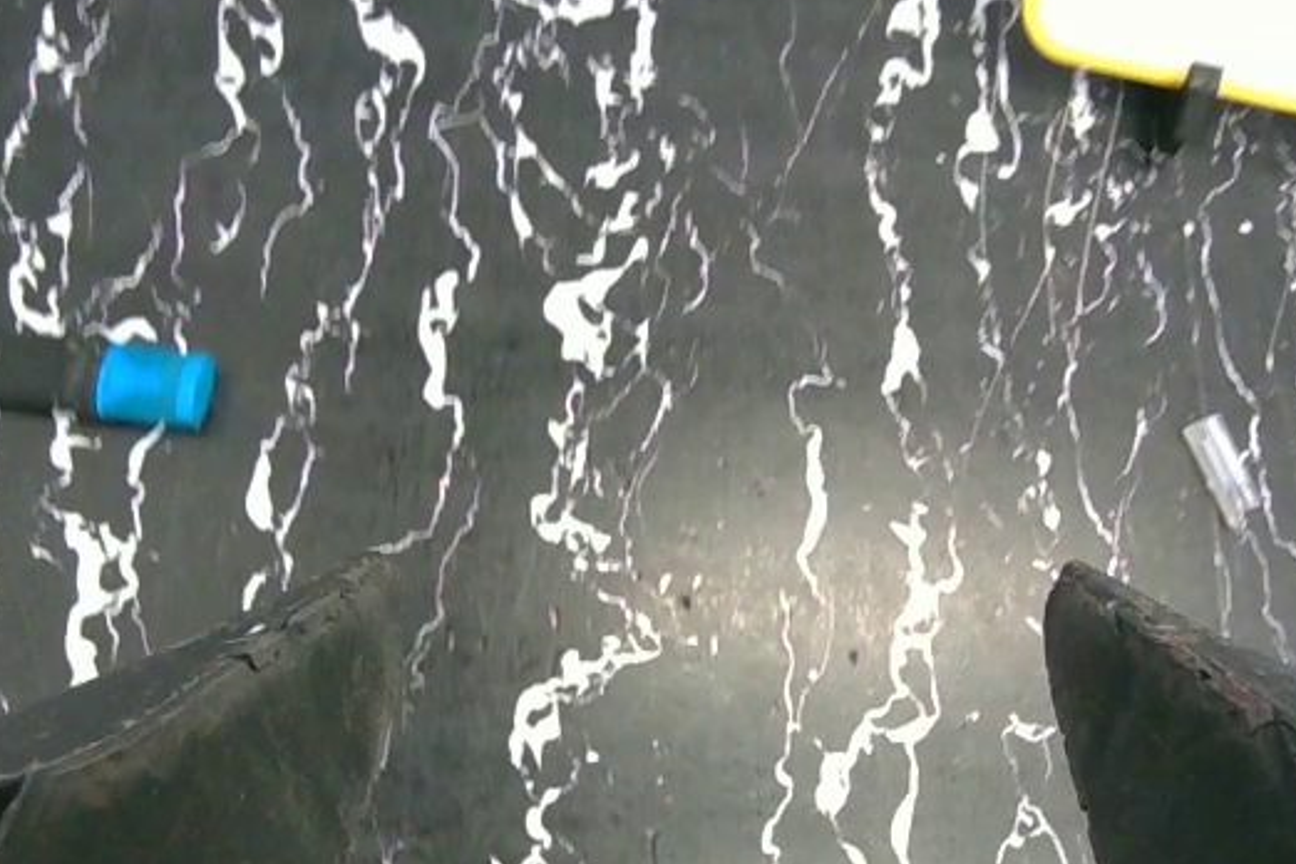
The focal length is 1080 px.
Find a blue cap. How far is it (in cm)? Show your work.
Position in the image: (155, 388)
Endpoints: (98, 378), (211, 394)
Span in pixels = √((211 − 98)² + (394 − 378)²) = 114 px
Physical span ≈ 3.7 cm
Depth = focal length × physical span / span in pixels = 1080 × 3.7 / 114 = 35.1 cm
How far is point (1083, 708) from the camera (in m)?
0.132
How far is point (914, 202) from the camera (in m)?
0.440
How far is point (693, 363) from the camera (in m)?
0.410
